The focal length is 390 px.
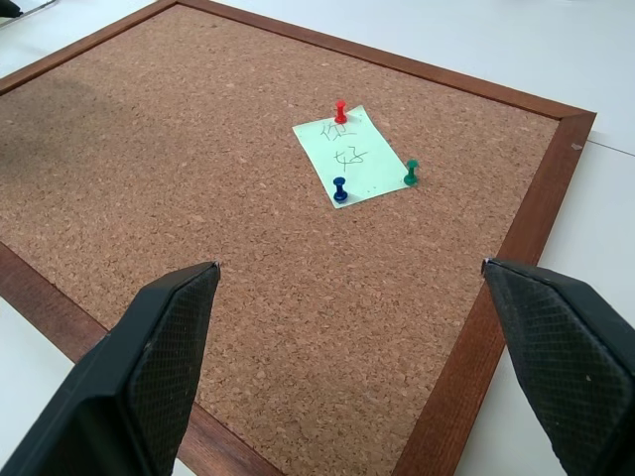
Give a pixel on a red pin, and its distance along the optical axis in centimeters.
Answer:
(340, 110), 25.2 centimeters

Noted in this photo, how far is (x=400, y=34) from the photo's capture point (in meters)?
0.34

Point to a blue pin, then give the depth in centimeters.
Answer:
[340,190], 21.2 centimeters

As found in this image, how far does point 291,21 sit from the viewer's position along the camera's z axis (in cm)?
35.8

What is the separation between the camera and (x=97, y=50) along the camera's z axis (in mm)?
328

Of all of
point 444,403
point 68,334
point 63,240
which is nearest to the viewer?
point 444,403

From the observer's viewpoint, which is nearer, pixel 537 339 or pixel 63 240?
pixel 537 339

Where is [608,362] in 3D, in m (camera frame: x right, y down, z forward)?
(0.046, 0.019, 0.060)

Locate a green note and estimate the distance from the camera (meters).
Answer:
(351, 159), 0.235 meters

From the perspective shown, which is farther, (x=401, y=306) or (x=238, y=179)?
(x=238, y=179)

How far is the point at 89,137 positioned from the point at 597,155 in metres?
0.33

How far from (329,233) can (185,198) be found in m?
0.09

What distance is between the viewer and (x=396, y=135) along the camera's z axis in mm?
247

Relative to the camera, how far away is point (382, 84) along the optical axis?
282mm

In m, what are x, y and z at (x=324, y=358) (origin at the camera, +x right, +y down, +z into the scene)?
(0.005, 0.050, 0.163)

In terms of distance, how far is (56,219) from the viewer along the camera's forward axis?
0.704 ft

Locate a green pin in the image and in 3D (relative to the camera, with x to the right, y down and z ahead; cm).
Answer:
(411, 176), at (5.5, -3.5, 21.8)

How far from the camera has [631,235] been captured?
204 millimetres

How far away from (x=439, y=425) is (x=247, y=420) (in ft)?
0.24

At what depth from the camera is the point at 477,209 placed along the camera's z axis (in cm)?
20.8

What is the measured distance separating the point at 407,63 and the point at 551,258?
0.18 meters
